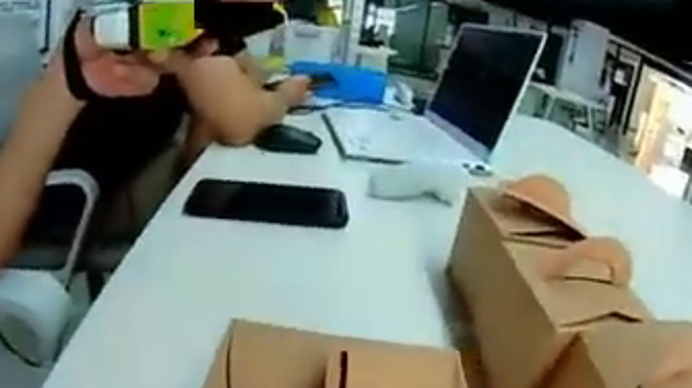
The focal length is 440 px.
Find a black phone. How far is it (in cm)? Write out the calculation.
Location: (215, 199)
Endpoints: (187, 196), (348, 210)
Span in the image = sqrt((348 - 187)^2 + (210 - 196)^2) = 162 px
Physical span ≈ 17.4 cm
Distance from the camera = focal length * physical span / span in the image = 440 * 17.4 / 162 = 47.3 cm
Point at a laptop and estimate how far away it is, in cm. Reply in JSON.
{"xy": [490, 60], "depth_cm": 71.8}
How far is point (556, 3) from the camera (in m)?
4.406
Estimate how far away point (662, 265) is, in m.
0.487
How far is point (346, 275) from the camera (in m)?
0.370
